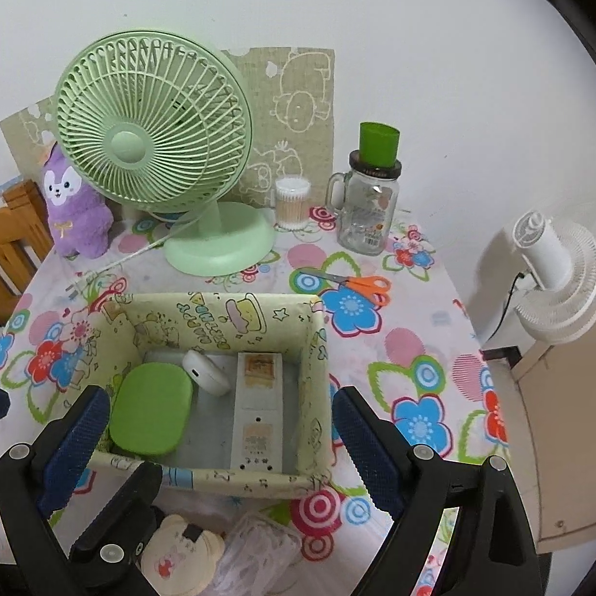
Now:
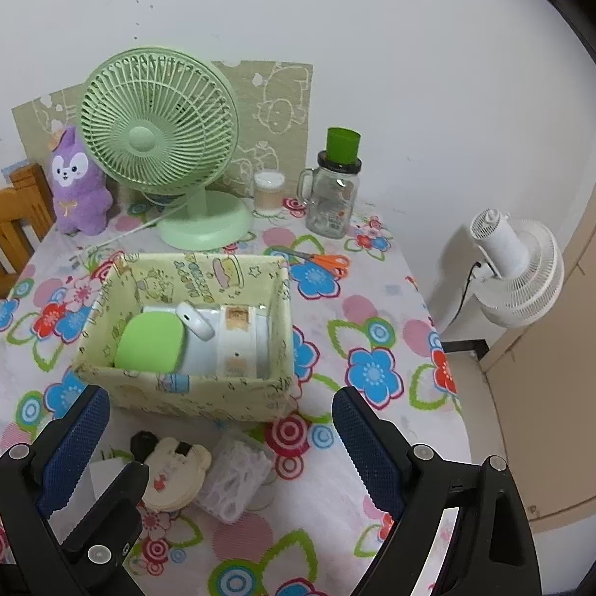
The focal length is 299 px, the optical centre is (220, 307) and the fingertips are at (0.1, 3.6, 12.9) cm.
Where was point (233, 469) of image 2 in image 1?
[250, 555]
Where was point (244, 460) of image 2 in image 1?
[264, 545]
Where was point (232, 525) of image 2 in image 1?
out of view
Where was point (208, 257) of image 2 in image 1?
[219, 297]
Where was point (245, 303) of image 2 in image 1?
[268, 349]
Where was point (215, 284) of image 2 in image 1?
[230, 329]
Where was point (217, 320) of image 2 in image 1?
[234, 371]
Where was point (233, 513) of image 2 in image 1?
out of view
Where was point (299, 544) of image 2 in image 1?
out of view
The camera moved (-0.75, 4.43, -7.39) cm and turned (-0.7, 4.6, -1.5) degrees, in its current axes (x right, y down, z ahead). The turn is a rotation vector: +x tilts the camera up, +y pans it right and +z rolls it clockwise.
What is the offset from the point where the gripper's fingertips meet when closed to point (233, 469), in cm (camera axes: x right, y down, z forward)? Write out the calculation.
In image 1: (250, 555)
Lens distortion: too large to triangulate
Estimated depth ≈ 25.9 cm
Right of the camera ≈ 1.3 cm
Down from the camera ≈ 15.7 cm
From the fingertips = (right, down, depth) − fingertips = (1.3, 15.7, 25.9) − (0.1, 3.6, 12.9) = (1.2, 12.1, 13.0) cm
Between the fingers? no
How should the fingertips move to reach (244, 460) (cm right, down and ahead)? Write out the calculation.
In image 1: (264, 545)
Lens distortion: too large to triangulate
Estimated depth ≈ 26.4 cm
Right of the camera ≈ 2.4 cm
Down from the camera ≈ 14.9 cm
From the fingertips = (right, down, depth) − fingertips = (2.4, 14.9, 26.4) − (0.1, 3.6, 12.9) = (2.3, 11.3, 13.5) cm
Between the fingers? no
